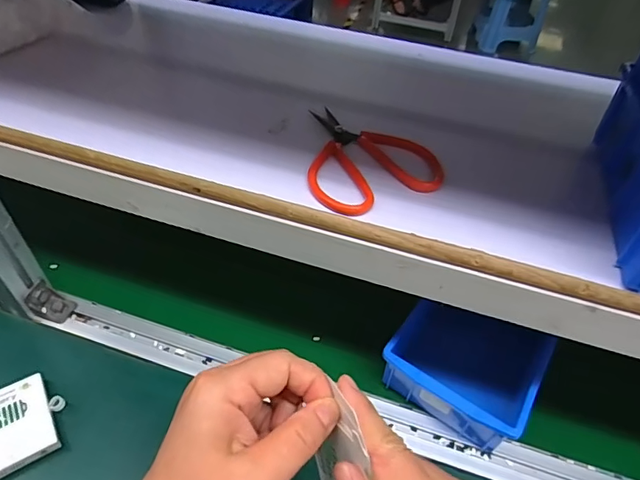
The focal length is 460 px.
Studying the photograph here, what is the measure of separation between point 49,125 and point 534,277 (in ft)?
1.60

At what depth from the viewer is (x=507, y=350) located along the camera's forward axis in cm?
45.6

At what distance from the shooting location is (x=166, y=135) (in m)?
0.57

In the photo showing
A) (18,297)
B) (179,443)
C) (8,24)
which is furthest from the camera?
(18,297)

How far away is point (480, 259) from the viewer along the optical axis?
0.987 feet

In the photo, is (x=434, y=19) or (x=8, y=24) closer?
(x=8, y=24)

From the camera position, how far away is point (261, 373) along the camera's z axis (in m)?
0.23

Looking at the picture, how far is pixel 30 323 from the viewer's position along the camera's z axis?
517 mm

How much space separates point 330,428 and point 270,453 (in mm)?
37

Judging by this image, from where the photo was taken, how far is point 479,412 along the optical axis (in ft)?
1.29

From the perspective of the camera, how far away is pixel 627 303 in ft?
0.94

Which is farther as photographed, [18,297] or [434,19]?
[434,19]

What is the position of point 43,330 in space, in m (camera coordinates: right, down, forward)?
(-0.310, 0.101, 0.520)

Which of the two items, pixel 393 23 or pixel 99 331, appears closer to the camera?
pixel 99 331

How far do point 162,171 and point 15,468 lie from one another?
288 millimetres

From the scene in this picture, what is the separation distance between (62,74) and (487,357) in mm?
522

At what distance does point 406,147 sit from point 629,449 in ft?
1.33

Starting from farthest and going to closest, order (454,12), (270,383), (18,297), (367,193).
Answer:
1. (454,12)
2. (18,297)
3. (367,193)
4. (270,383)

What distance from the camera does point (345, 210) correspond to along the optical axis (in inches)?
12.61

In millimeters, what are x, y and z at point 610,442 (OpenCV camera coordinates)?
(306, 212, 487)

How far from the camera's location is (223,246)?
2.351ft

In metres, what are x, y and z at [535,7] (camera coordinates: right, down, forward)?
(1.121, -1.211, 2.414)

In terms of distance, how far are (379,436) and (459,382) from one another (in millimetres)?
292
